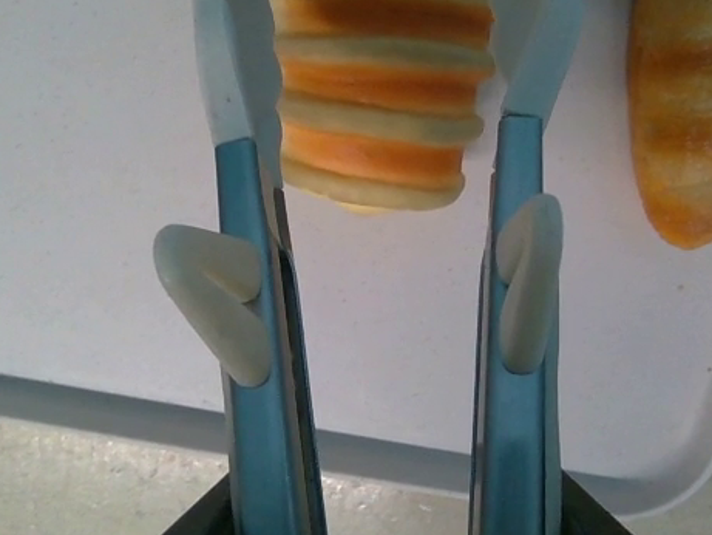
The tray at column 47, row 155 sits 196 mm from the camera.
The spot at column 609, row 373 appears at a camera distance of 209 mm.
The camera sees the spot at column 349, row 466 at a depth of 213 mm.
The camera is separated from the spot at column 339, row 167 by 161 mm.
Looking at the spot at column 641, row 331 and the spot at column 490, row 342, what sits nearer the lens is the spot at column 490, row 342.
